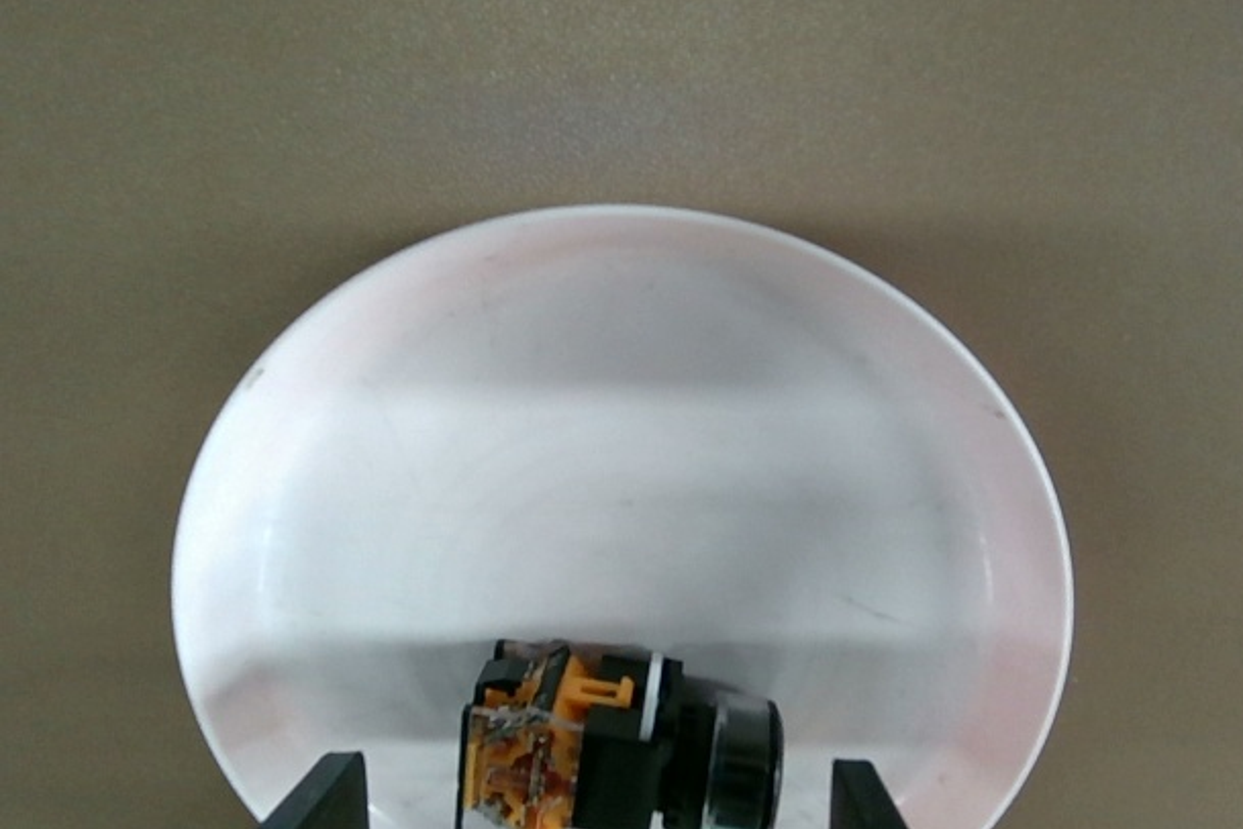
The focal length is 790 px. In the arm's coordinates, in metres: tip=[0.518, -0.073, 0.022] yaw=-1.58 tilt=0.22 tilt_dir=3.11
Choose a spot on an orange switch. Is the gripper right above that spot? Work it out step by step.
Orange switch: at (613, 768)
Going straight down, the gripper lands at: (606, 776)
Gap right in the image ≈ 0.001 m
Gap up in the image ≈ 0.003 m
Image right, in the arm's axes = (cos(yaw), sin(yaw)) = (cos(-1.58), sin(-1.58)) = (-0.009, -1.000)
Image up, in the arm's axes = (-sin(yaw), cos(yaw)) = (1.000, -0.009)
Move = gap right × image right + gap up × image up = 0.001 × (-0.009, -1.000) + 0.003 × (1.000, -0.009) = (0.003, -0.001) m
Goal = tip + move = (0.518, -0.073) + (0.003, -0.001) = (0.521, -0.074) m
Distance to move = √(0.003² + (-0.001)²) = 0.003 m
Lined up (within 0.02 m)? 0.003 < 0.02, so yes
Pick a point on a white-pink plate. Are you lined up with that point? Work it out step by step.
White-pink plate: at (613, 405)
Going straight down, the gripper lands at: (606, 776)
Gap right in the image ≈ 0.002 m
Gap up in the image ≈ 0.073 m
Image right, in the arm's axes = (cos(yaw), sin(yaw)) = (cos(-1.58), sin(-1.58)) = (-0.009, -1.000)
Image up, in the arm's axes = (-sin(yaw), cos(yaw)) = (1.000, -0.009)
Move = gap right × image right + gap up × image up = 0.002 × (-0.009, -1.000) + 0.073 × (1.000, -0.009) = (0.073, -0.003) m
Goal = tip + move = (0.518, -0.073) + (0.073, -0.003) = (0.591, -0.076) m
Distance to move = √(0.073² + (-0.003)²) = 0.073 m
Lined up (within 0.02 m)? 0.073 ≥ 0.02, so no
